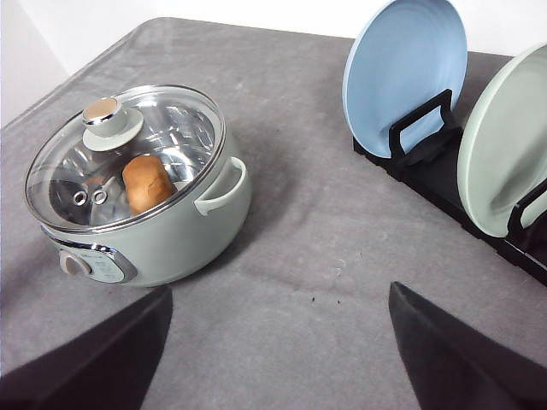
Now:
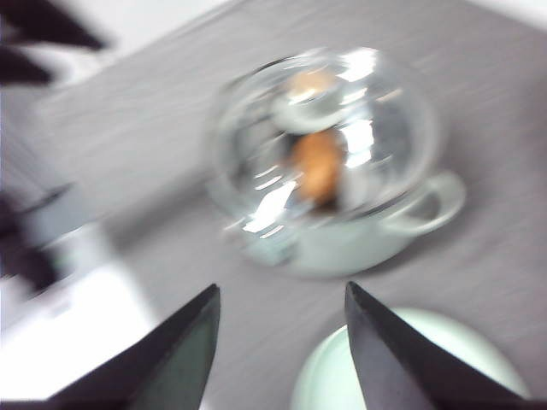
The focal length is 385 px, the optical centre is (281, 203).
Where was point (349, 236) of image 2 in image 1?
[168, 227]
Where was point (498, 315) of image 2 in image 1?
[323, 259]
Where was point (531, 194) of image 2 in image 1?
[331, 162]
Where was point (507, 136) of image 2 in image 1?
[306, 126]
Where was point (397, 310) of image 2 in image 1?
[244, 285]
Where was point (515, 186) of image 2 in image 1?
[319, 160]
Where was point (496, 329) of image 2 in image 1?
[323, 270]
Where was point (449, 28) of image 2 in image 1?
[250, 59]
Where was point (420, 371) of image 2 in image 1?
on the gripper
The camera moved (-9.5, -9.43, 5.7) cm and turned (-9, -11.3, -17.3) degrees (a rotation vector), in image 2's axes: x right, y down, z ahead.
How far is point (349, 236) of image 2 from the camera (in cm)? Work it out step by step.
In image 1: (168, 227)
Lens distortion: small
With the camera's turn undone = (168, 227) rotated by (9, 11.3, 17.3) degrees = (252, 145)
Disparity in x = 252 - 349 = -97 px
Pixels from centre = 252 - 281 = -29 px
Depth = (focal length * move right - pixels from centre * move ahead) / disparity = (385 * (-9.5) - (-29) * 5.7) / (-97) = (-3657.5 - (-165.3)) / (-97) = -3492.2 / (-97) = 36.0 cm
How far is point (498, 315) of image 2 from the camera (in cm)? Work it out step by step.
In image 1: (323, 259)
Lens distortion: small
With the camera's turn undone = (323, 259) rotated by (9, 11.3, 17.3) degrees = (390, 222)
Disparity in x = 390 - 498 = -108 px
Pixels from centre = 390 - 281 = 109 px
Depth = (focal length * move right - pixels from centre * move ahead) / disparity = (385 * (-9.5) - 109 * 5.7) / (-108) = (-3657.5 - 621.3) / (-108) = -4278.8 / (-108) = 39.6 cm
